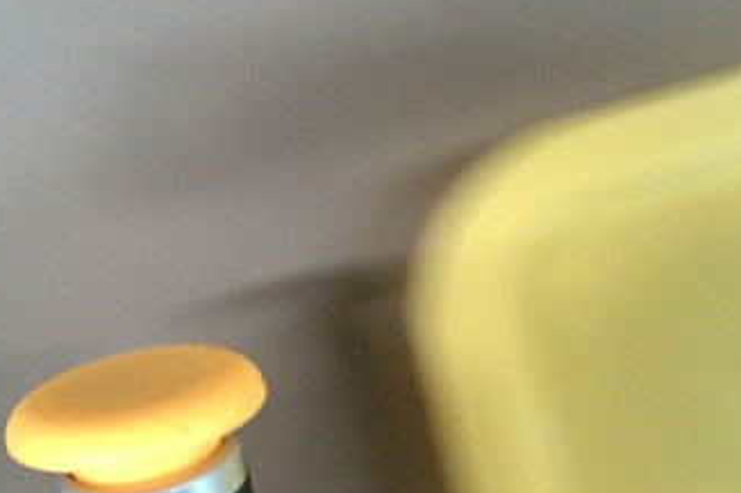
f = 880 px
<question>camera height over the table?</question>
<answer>7.8 in</answer>
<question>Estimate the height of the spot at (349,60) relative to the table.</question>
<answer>0.0 in</answer>
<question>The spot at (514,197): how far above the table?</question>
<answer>1.1 in</answer>
